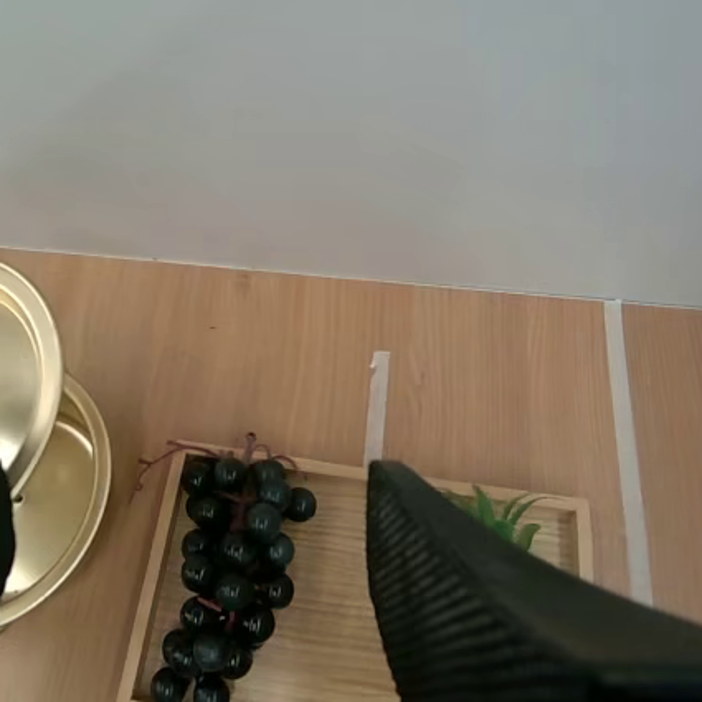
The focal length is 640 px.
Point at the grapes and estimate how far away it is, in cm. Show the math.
Position in the image: (232, 572)
Edges: (180, 568), (293, 585)
Span in pixels = sqrt((293 - 180)^2 + (585 - 568)^2) = 114 px
Actual span: about 6.6 cm
Distance = focal length * actual span / span in pixels = 640 * 6.6 / 114 = 37.1 cm
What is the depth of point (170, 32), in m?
0.313
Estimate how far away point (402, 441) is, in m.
0.441
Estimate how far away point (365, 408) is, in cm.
45.5
